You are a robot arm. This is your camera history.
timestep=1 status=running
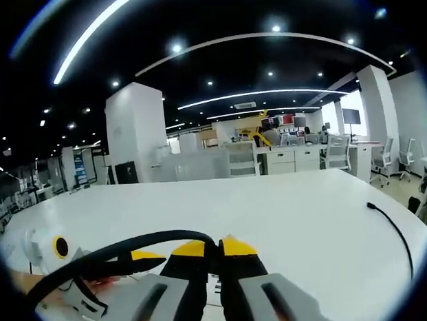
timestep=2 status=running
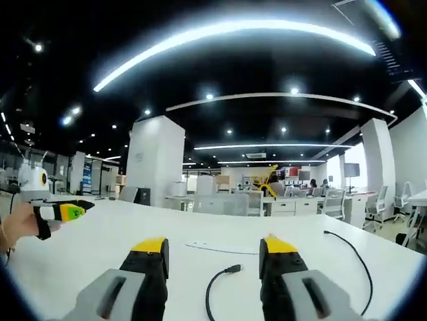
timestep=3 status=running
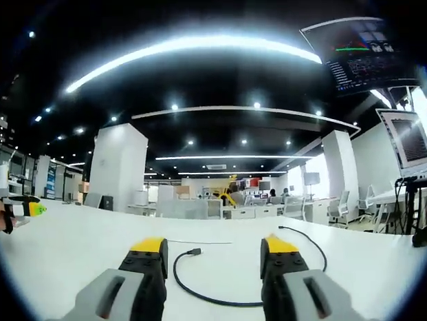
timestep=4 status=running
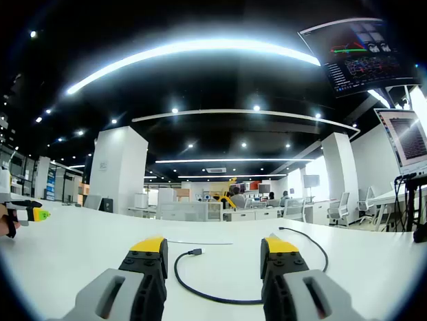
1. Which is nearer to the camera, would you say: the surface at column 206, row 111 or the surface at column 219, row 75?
the surface at column 219, row 75
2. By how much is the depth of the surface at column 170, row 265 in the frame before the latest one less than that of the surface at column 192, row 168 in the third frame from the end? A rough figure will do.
5.3 meters
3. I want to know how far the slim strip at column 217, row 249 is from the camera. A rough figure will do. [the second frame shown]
0.4 meters
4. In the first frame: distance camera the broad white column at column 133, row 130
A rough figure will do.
2.5 meters
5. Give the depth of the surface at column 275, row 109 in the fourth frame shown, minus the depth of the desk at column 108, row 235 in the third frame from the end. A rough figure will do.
2.6 meters
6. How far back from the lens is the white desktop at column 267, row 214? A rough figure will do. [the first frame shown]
0.3 meters
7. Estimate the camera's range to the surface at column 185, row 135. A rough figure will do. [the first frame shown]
2.2 meters
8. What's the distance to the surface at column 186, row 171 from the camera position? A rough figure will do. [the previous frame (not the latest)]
5.5 meters
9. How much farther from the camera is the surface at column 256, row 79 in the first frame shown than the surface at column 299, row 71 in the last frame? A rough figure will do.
1.9 meters
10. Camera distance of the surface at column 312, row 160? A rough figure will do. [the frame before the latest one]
5.6 meters
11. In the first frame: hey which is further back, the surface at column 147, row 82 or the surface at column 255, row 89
the surface at column 255, row 89
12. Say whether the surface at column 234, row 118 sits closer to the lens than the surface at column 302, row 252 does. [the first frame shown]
nope
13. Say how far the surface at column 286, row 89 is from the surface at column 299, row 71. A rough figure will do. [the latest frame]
0.5 meters
